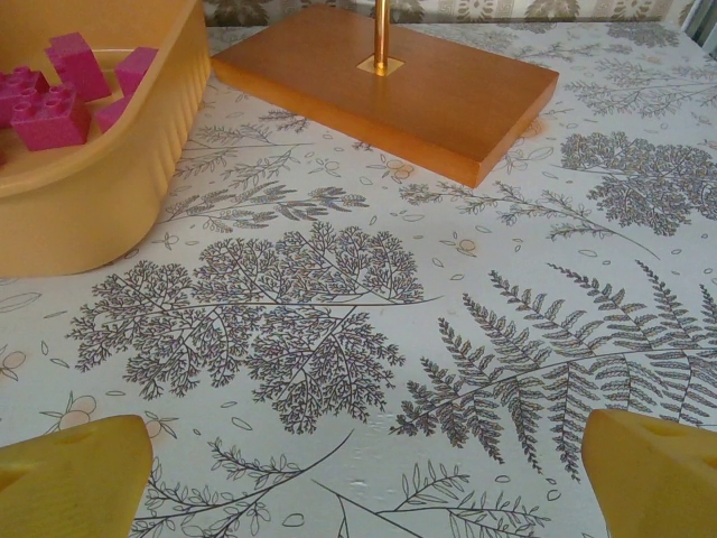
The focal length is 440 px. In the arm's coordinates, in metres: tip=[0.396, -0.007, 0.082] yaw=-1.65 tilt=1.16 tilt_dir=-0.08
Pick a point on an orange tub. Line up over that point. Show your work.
Orange tub: at (78, 204)
Spot straight below the gripper: (368, 510)
Error right in the picture ≈ -0.112 m
Error up in the picture ≈ 0.099 m
Picture right, in the arm's axes = (cos(yaw), sin(yaw)) = (cos(-1.65), sin(-1.65)) = (-0.079, -0.997)
Picture up, in the arm's axes = (-sin(yaw), cos(yaw)) = (0.997, -0.079)
Move = error right × picture right + error up × picture up = -0.112 × (-0.079, -0.997) + 0.099 × (0.997, -0.079) = (0.108, 0.104) m
New position = tip + move = (0.396, -0.007) + (0.108, 0.104) = (0.504, 0.097) m
Length of the move = √(0.108² + 0.104²) = 0.150 m
Lined up already (within 0.02 m)? 0.150 ≥ 0.02, so no
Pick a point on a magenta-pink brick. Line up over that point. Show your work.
Magenta-pink brick: at (130, 70)
Spot straight below the gripper: (368, 510)
Error right in the picture ≈ -0.139 m
Error up in the picture ≈ 0.232 m
Picture right, in the arm's axes = (cos(yaw), sin(yaw)) = (cos(-1.65), sin(-1.65)) = (-0.079, -0.997)
Picture up, in the arm's axes = (-sin(yaw), cos(yaw)) = (0.997, -0.079)
Move = error right × picture right + error up × picture up = -0.139 × (-0.079, -0.997) + 0.232 × (0.997, -0.079) = (0.242, 0.120) m
New position = tip + move = (0.396, -0.007) + (0.242, 0.120) = (0.638, 0.113) m
Length of the move = √(0.242² + 0.120²) = 0.270 m
Lined up already (within 0.02 m)? 0.270 ≥ 0.02, so no
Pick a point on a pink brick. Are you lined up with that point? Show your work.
Pink brick: at (73, 55)
Spot straight below the gripper: (368, 510)
Error right in the picture ≈ -0.180 m
Error up in the picture ≈ 0.250 m
Picture right, in the arm's axes = (cos(yaw), sin(yaw)) = (cos(-1.65), sin(-1.65)) = (-0.079, -0.997)
Picture up, in the arm's axes = (-sin(yaw), cos(yaw)) = (0.997, -0.079)
Move = error right × picture right + error up × picture up = -0.180 × (-0.079, -0.997) + 0.250 × (0.997, -0.079) = (0.263, 0.160) m
New position = tip + move = (0.396, -0.007) + (0.263, 0.160) = (0.659, 0.153) m
Length of the move = √(0.263² + 0.160²) = 0.308 m
Lined up (within 0.02 m)? 0.308 ≥ 0.02, so no
